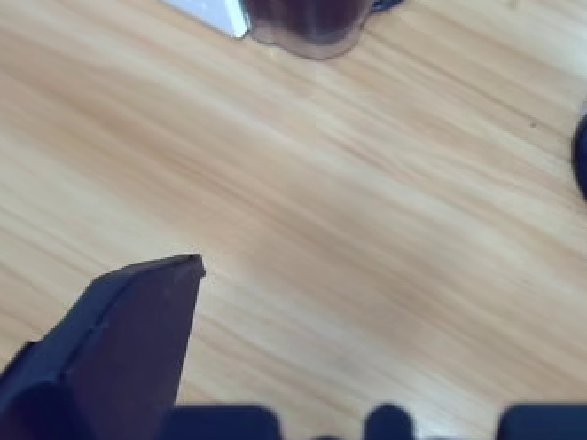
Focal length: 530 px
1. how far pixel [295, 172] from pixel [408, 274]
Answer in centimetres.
Roughly 9.8 cm.
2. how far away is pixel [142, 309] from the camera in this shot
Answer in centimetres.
Roughly 9.9 cm.
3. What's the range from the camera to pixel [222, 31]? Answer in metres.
Roughly 0.382 m.
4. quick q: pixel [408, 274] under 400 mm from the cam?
Yes.
